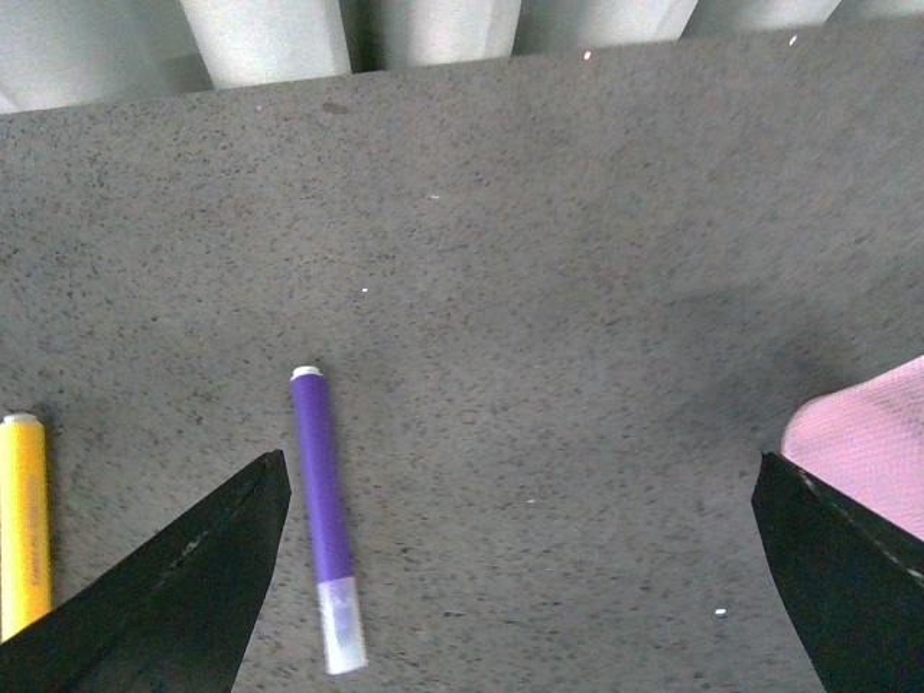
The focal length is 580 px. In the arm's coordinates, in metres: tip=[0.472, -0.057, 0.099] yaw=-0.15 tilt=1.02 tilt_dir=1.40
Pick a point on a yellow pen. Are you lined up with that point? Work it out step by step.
Yellow pen: at (23, 475)
Spot straight below the gripper: (455, 586)
Error right in the picture ≈ -0.183 m
Error up in the picture ≈ 0.036 m
Picture right, in the arm's axes = (cos(yaw), sin(yaw)) = (cos(-0.15), sin(-0.15)) = (0.989, -0.149)
Picture up, in the arm's axes = (-sin(yaw), cos(yaw)) = (0.149, 0.989)
Move = error right × picture right + error up × picture up = -0.183 × (0.989, -0.149) + 0.036 × (0.149, 0.989) = (-0.176, 0.063) m
New position = tip + move = (0.472, -0.057) + (-0.176, 0.063) = (0.296, 0.006) m
Length of the move = √((-0.176)² + 0.063²) = 0.187 m
Lined up (within 0.02 m)? 0.187 ≥ 0.02, so no
